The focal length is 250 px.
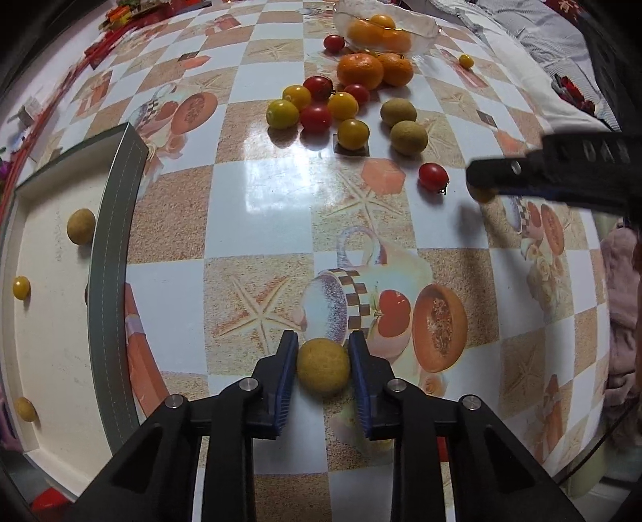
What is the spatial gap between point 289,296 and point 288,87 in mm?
148

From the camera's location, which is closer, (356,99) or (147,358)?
(147,358)

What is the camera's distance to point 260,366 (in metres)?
0.094

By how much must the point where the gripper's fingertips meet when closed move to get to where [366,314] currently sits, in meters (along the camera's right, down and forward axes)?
(0.024, -0.013, 0.003)

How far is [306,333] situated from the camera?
0.129m

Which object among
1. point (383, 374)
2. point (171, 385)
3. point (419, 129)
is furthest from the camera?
point (419, 129)

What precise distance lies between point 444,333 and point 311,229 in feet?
0.333

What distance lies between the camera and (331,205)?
0.473ft

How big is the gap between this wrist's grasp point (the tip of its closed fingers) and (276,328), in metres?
0.026

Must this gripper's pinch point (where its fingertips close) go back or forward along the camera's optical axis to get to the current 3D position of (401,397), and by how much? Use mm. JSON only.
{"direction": "back", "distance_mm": 59}

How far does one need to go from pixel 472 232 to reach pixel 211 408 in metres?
0.181

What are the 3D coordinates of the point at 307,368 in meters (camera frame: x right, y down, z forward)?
(-0.007, 0.043, 0.108)

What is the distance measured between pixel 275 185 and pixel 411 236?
0.296 feet

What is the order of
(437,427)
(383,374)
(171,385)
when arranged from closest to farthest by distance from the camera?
(437,427)
(383,374)
(171,385)

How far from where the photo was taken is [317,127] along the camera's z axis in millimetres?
145

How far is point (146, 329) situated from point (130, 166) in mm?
111

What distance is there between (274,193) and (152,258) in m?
0.088

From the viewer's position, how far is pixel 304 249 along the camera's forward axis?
0.138m

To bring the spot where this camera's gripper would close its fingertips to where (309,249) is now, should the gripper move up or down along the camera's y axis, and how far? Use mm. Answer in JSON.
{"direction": "up", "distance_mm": 49}

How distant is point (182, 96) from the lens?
156 mm

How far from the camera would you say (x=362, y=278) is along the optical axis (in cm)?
13.7

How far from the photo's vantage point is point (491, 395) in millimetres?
129

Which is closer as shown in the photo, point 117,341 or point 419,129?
point 117,341

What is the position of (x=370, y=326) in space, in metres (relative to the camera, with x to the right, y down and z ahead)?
(0.026, 0.029, 0.133)

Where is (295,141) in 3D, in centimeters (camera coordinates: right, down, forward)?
(-1.9, -9.1, 15.2)

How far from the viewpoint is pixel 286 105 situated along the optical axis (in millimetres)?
137

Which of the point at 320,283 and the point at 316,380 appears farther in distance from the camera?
the point at 320,283
